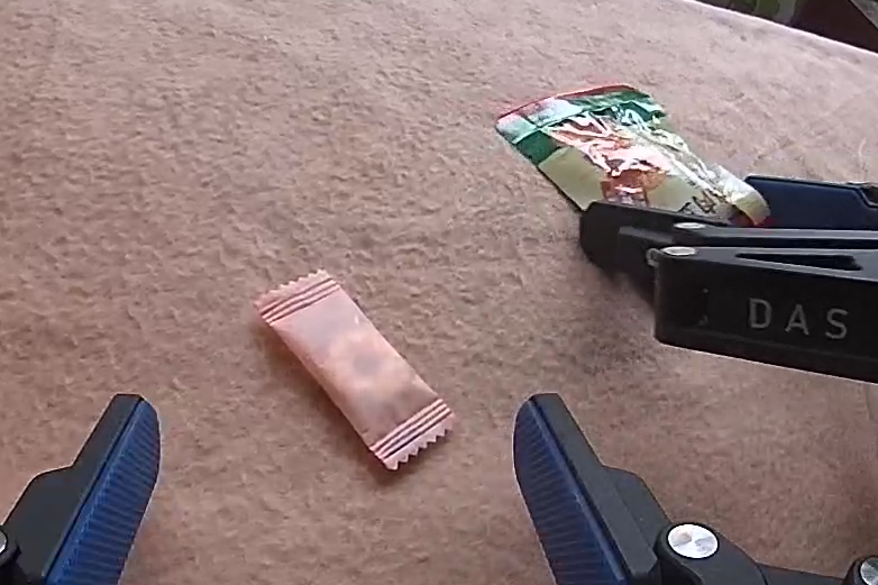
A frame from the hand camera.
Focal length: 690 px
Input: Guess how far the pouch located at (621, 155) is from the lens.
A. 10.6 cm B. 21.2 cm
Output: B. 21.2 cm
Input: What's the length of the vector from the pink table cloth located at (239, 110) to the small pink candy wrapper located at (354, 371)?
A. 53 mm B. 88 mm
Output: B. 88 mm
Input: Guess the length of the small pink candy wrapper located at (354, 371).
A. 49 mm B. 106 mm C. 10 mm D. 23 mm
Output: A. 49 mm
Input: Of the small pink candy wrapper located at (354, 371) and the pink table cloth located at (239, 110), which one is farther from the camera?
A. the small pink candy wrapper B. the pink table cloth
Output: B. the pink table cloth
